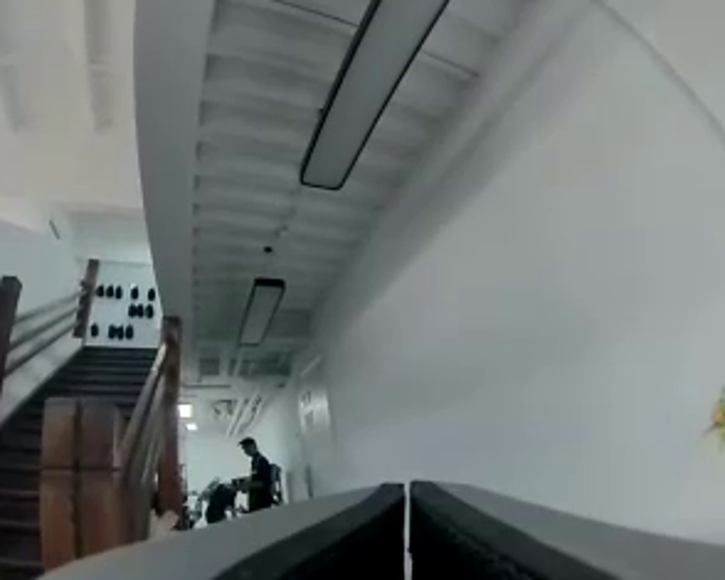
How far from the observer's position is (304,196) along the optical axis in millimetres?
2211

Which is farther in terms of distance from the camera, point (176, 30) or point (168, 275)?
point (168, 275)

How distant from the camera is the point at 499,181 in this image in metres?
1.379

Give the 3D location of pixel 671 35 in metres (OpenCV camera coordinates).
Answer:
(0.830, -0.729, 0.711)

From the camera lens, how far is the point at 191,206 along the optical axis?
195.5cm

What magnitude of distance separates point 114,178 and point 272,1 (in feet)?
15.971

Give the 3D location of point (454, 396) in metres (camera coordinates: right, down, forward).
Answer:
(0.398, 0.467, 1.557)

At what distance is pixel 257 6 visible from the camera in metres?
1.202

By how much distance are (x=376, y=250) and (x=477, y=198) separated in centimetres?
101.8

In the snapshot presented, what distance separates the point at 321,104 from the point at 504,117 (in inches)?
32.38

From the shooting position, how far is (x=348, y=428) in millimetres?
2701

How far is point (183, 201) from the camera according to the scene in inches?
74.53

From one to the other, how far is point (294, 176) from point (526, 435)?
1.732 m

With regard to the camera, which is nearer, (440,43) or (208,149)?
(440,43)

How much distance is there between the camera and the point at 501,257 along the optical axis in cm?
134.8

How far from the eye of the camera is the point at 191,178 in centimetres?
176.6

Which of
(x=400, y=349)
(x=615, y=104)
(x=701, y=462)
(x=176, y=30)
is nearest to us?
(x=701, y=462)

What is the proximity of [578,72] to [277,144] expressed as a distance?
139.8 centimetres

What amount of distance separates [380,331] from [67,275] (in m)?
4.328

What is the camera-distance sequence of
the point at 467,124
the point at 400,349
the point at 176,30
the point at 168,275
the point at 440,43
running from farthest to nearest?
the point at 168,275 > the point at 400,349 > the point at 467,124 > the point at 440,43 > the point at 176,30

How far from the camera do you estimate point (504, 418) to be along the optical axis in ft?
4.150

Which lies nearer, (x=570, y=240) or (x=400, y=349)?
(x=570, y=240)

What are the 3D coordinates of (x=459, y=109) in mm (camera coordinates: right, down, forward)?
(449, -873, 1657)
